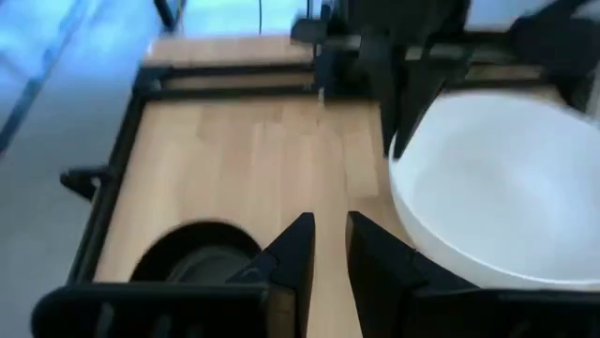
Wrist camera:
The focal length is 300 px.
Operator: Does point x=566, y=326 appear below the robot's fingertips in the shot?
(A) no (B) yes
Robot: B
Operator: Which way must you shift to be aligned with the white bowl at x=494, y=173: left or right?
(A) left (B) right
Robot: B
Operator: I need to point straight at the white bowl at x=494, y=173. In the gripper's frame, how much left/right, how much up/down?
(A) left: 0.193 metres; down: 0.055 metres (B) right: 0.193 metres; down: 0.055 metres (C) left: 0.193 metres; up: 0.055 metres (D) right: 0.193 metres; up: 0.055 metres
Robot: B
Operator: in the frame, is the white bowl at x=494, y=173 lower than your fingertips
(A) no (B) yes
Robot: A
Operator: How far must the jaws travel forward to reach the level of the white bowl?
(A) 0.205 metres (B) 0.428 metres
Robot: A
